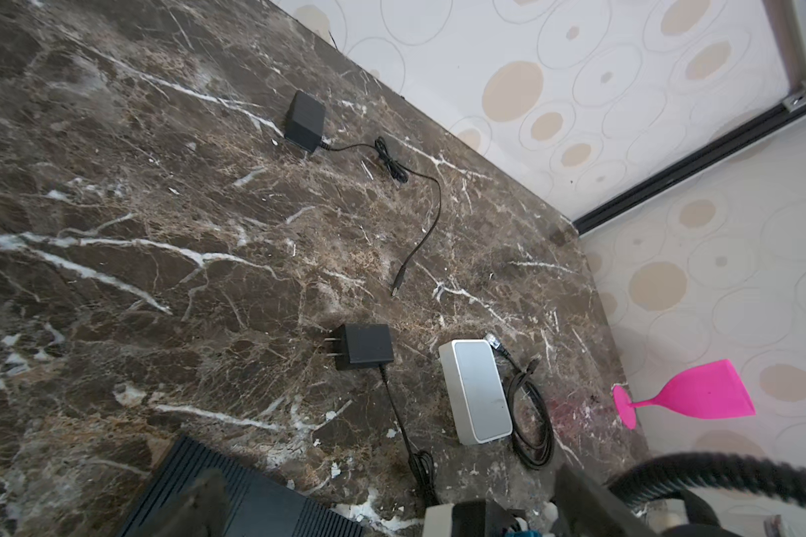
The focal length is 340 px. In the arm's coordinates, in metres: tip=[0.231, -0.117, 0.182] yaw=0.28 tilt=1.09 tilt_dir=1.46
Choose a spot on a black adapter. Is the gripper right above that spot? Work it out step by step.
Black adapter: at (362, 346)
Spot straight below the gripper: (237, 492)
Error right in the picture ~ 0.089 m
Error up in the picture ~ 0.109 m
Picture right, in the arm's axes = (cos(yaw), sin(yaw)) = (cos(0.28), sin(0.28)) = (0.961, 0.276)
Picture up, in the arm's axes = (-sin(yaw), cos(yaw)) = (-0.276, 0.961)
Move = error right * picture right + error up * picture up = 0.089 * (0.961, 0.276) + 0.109 * (-0.276, 0.961) = (0.055, 0.129) m
New position = tip + move = (0.231, -0.117) + (0.055, 0.129) = (0.286, 0.012) m
Distance to move = sqrt(0.055**2 + 0.129**2) = 0.140 m
Lined up (within 0.02 m)? 0.140 >= 0.02, so no
